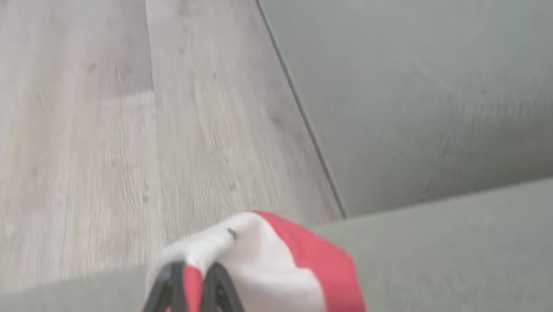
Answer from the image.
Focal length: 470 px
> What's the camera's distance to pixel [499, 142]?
0.476 m.
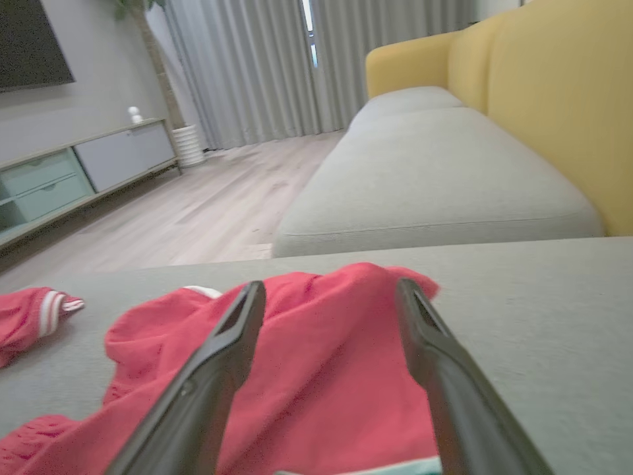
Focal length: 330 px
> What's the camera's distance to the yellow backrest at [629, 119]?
0.455 m.
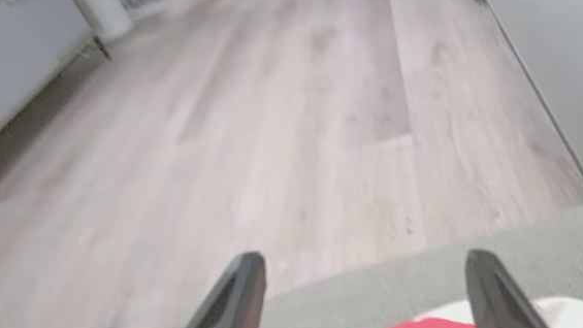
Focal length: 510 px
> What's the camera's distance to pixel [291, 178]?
1.224 m.
